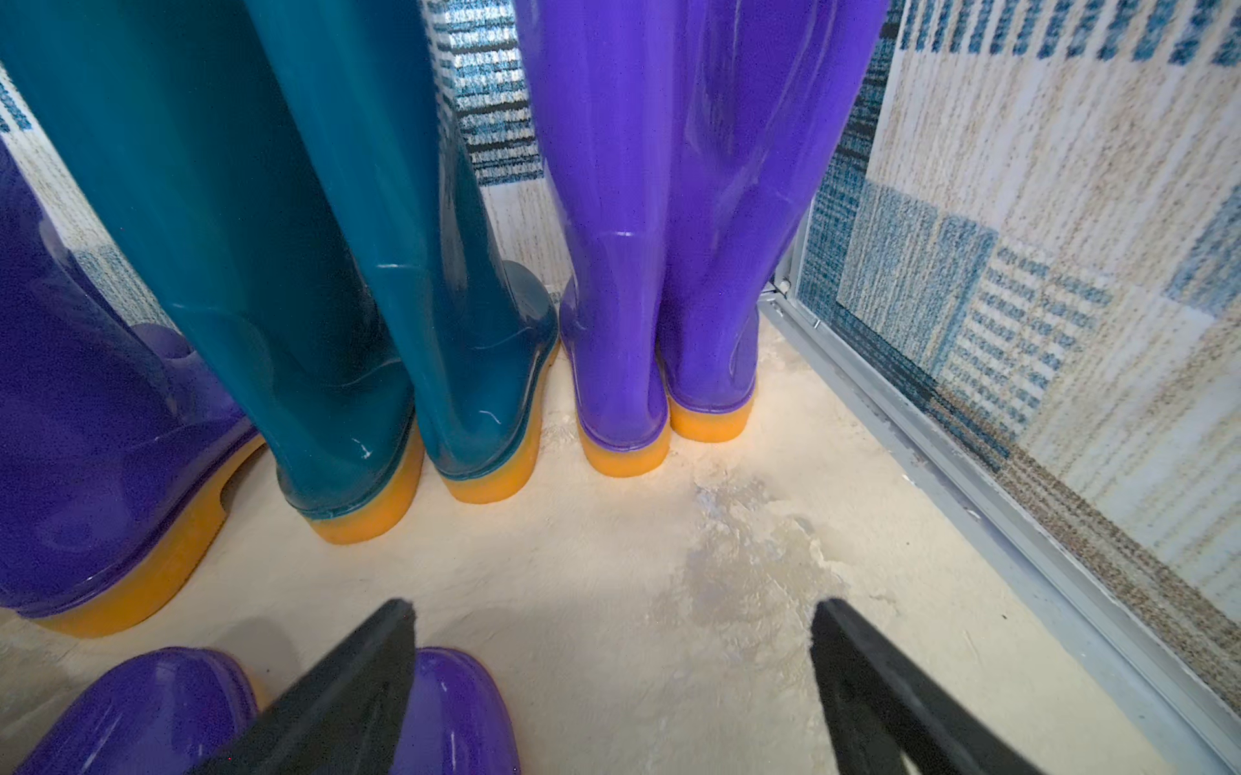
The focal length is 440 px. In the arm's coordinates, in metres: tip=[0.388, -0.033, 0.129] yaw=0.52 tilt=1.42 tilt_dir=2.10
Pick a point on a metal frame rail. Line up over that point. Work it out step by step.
Metal frame rail: at (941, 457)
Where the gripper would land: below the image
Offset right in the image ≈ 0.211 m
Offset up in the image ≈ 0.168 m
Image right, in the arm's axes = (cos(yaw), sin(yaw)) = (cos(0.52), sin(0.52)) = (0.868, 0.497)
Image up, in the arm's axes = (-sin(yaw), cos(yaw)) = (-0.497, 0.868)
Move = offset right × image right + offset up × image up = 0.211 × (0.868, 0.497) + 0.168 × (-0.497, 0.868) = (0.100, 0.251) m
Goal = tip + move = (0.388, -0.033) + (0.100, 0.251) = (0.488, 0.218) m
Distance to move = √(0.100² + 0.251²) = 0.270 m
Already lined up (within 0.02 m)? 0.270 ≥ 0.02, so no
